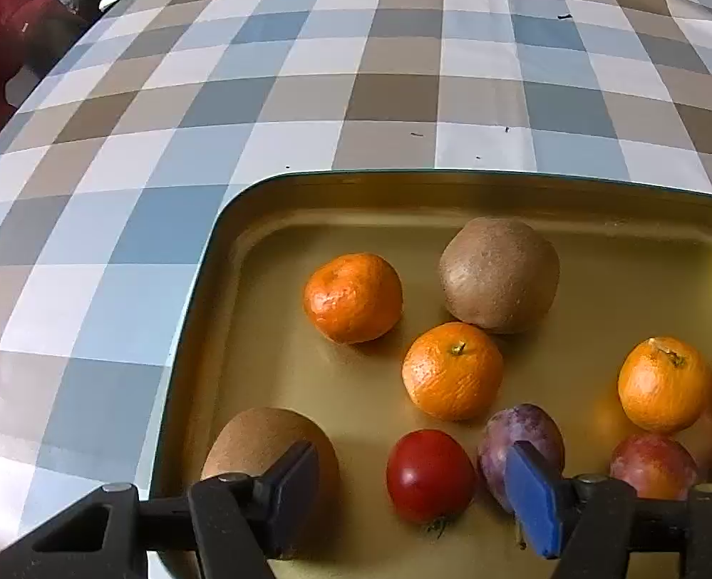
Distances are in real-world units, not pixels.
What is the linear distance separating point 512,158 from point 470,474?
21.4cm

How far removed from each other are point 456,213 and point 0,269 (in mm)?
313

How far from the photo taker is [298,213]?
11.65 inches

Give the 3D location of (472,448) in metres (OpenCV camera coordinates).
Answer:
(0.050, 0.069, 0.218)

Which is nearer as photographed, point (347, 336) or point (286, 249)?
point (347, 336)

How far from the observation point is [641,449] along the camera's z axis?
7.10 inches

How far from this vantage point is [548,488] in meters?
0.103

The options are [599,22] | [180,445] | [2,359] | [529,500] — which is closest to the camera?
[529,500]

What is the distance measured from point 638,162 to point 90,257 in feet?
1.207

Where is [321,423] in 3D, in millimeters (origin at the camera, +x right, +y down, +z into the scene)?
(-16, 60, 233)

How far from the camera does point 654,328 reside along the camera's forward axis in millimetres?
244

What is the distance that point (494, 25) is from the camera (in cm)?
44.0

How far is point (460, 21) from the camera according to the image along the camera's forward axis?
448 mm

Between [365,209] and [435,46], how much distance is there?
216mm

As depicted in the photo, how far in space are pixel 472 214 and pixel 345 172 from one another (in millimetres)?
73

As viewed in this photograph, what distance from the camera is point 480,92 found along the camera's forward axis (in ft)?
1.224

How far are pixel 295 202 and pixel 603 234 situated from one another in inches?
6.89

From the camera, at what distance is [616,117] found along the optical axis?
35.0cm

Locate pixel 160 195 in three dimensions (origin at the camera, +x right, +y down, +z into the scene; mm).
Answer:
(-132, -64, 337)

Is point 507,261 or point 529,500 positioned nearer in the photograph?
point 529,500

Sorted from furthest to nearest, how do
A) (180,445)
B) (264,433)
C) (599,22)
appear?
(599,22), (180,445), (264,433)

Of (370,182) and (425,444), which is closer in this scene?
(425,444)

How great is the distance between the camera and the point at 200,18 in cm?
50.6
